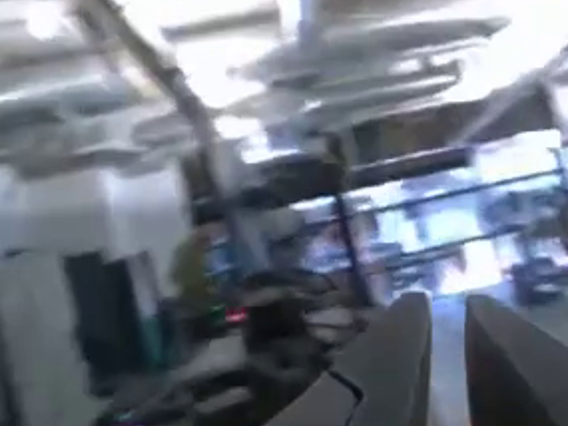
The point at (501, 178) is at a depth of 179.7in.
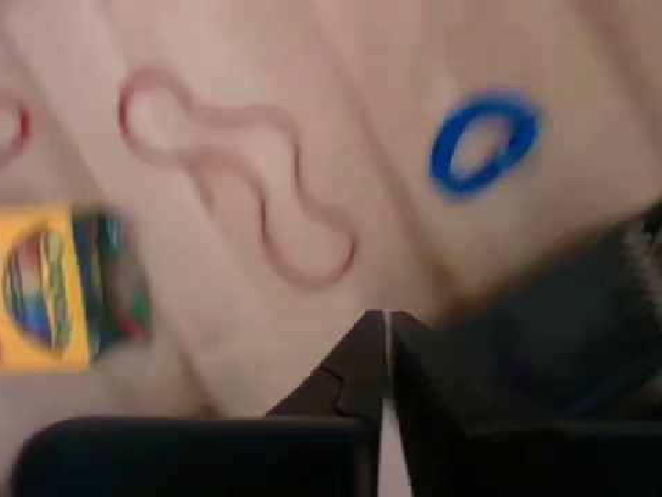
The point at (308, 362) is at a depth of 9.4in.
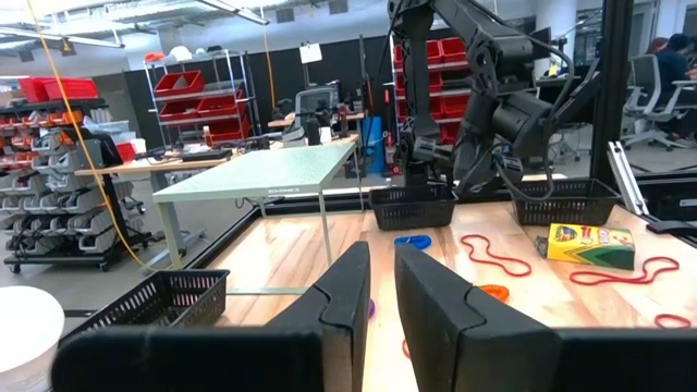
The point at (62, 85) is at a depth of 89.2in.
